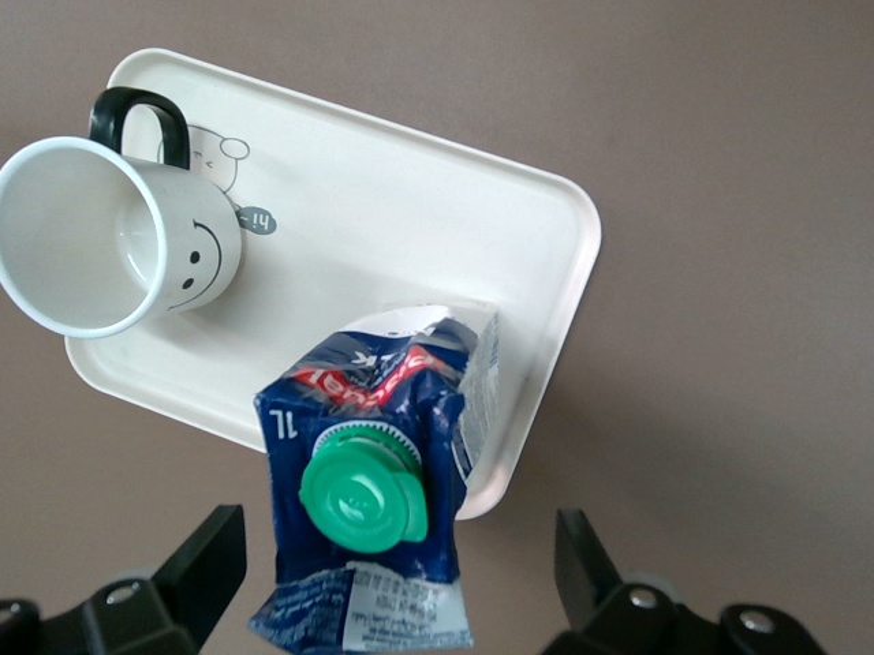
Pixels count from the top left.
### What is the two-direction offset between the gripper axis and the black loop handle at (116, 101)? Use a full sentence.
The in-plane displacement from the gripper axis to the black loop handle at (116, 101) amounts to 14.9 cm left and 16.1 cm up.

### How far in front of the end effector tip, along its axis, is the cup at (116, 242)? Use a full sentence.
Along the gripper's pointing direction, the cup at (116, 242) lies ahead of the fingertips by 17.1 cm.

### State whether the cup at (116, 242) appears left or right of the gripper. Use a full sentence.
Compared with the jaws, the cup at (116, 242) is off to the left.

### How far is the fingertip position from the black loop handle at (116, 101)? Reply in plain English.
Straight-line range from the fingertips to the black loop handle at (116, 101): 24.9 cm.

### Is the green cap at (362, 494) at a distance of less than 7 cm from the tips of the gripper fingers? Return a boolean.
True

